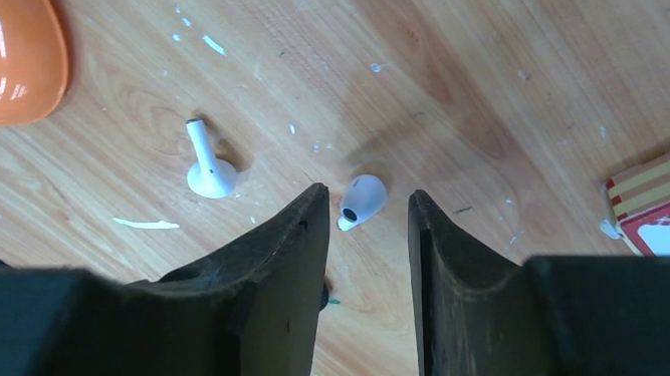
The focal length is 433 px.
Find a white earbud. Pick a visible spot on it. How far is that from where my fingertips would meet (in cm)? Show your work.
Where the fingertips would meet: pixel (367, 193), depth ~ 14.9 cm
White earbud: pixel (363, 200), depth ~ 15.3 cm
Forward = object depth - fingertip depth = 15.3 - 14.9 = 0.4 cm
Right of the fingertips ~ -0.2 cm
Down from the fingertips ~ 0.3 cm
Total distance = sqrt(forward**2 + right**2 + down**2) = sqrt(0.4**2 + (-0.2)**2 + 0.3**2) = 0.5 cm
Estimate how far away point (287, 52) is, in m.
0.14
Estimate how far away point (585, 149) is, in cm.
14.0
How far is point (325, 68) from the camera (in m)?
0.14
